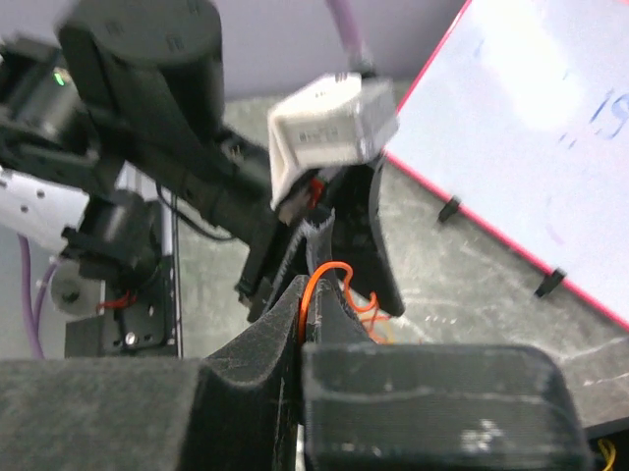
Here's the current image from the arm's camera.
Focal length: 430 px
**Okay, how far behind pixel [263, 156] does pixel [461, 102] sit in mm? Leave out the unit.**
291

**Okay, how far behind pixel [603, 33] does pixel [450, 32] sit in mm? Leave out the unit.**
87

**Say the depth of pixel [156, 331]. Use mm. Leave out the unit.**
500

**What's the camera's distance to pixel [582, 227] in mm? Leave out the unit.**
484

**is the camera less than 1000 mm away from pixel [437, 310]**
yes

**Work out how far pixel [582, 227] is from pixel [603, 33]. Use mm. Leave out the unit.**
222

